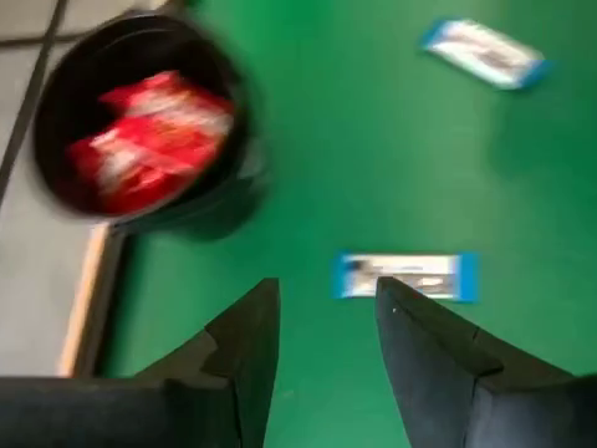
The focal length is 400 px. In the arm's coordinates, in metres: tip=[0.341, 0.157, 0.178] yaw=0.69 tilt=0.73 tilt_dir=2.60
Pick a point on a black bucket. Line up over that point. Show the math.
Black bucket: pixel (146, 125)
Spot straight below the gripper: (388, 337)
Error right in the image ~ -0.126 m
Error up in the image ~ 0.122 m
Image right, in the arm's axes = (cos(yaw), sin(yaw)) = (cos(0.69), sin(0.69)) = (0.771, 0.637)
Image up, in the arm's axes = (-sin(yaw), cos(yaw)) = (-0.637, 0.771)
Move = error right * image right + error up * image up = -0.126 * (0.771, 0.637) + 0.122 * (-0.637, 0.771) = (-0.175, 0.014) m
Goal = tip + move = (0.341, 0.157) + (-0.175, 0.014) = (0.166, 0.171) m
Length of the move = sqrt((-0.175)**2 + 0.014**2) = 0.176 m
Lined up before the move (within 0.02 m)? 0.176 >= 0.02, so no
